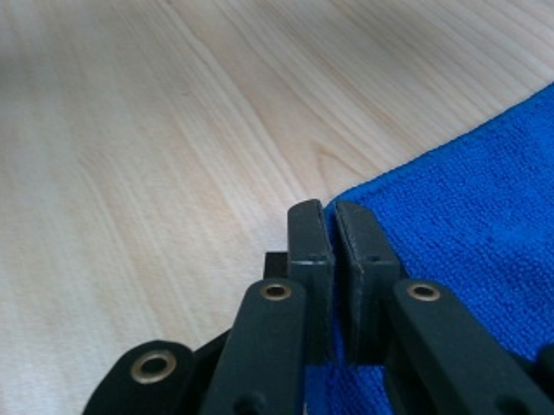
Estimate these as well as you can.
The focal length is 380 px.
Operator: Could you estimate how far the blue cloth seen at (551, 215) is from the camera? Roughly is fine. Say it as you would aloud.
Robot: One hundred ten millimetres.
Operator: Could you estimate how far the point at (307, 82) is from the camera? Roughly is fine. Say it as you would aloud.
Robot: One hundred fifty-nine millimetres.
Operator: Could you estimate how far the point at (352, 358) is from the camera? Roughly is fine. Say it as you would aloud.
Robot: Seventy-nine millimetres.
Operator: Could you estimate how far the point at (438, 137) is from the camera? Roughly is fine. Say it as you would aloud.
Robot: One hundred forty-two millimetres.
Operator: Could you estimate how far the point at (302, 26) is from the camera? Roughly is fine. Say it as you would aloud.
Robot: One hundred seventy-seven millimetres.
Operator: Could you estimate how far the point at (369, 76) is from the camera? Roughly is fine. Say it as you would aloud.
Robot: One hundred fifty-nine millimetres.
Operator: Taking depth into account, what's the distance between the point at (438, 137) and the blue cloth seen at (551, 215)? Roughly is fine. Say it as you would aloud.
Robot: Forty-eight millimetres.
